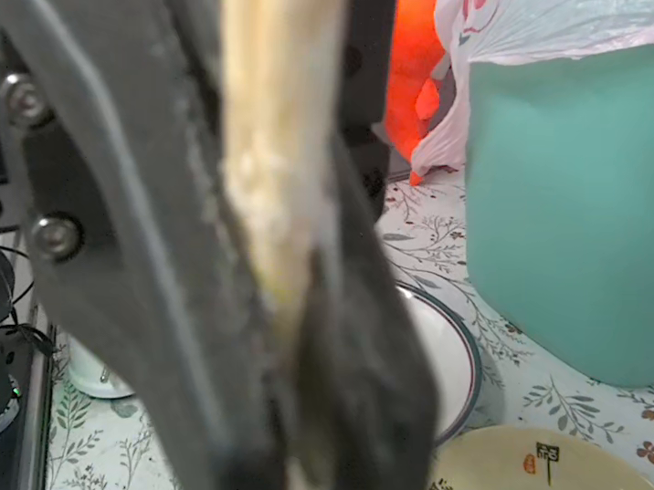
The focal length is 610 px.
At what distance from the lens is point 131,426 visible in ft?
1.47

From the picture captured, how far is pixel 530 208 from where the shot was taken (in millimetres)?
452

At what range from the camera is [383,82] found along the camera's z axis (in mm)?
114

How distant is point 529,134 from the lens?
422 millimetres

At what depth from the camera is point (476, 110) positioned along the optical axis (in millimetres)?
454

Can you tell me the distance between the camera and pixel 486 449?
0.41 metres

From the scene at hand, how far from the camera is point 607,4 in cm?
33.3

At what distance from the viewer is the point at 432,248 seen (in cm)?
62.7

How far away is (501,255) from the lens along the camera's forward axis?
0.50 metres
